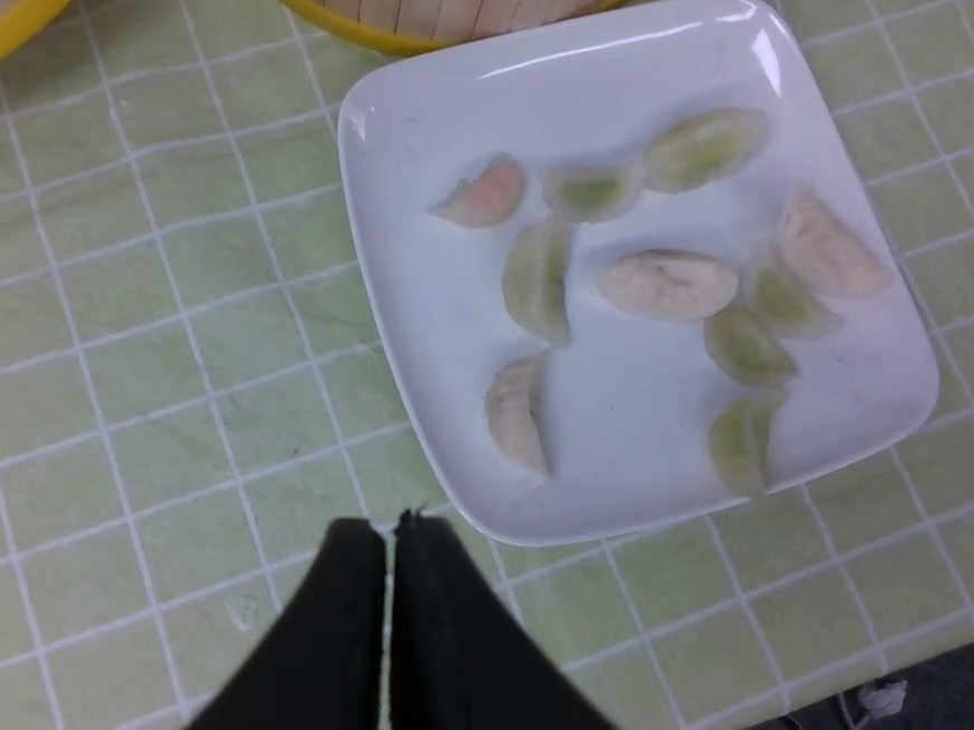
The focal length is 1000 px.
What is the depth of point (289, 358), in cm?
44.9
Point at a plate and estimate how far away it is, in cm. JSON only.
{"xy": [557, 94], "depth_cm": 48.5}
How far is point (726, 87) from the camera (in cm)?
49.4
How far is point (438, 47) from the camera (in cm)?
48.7
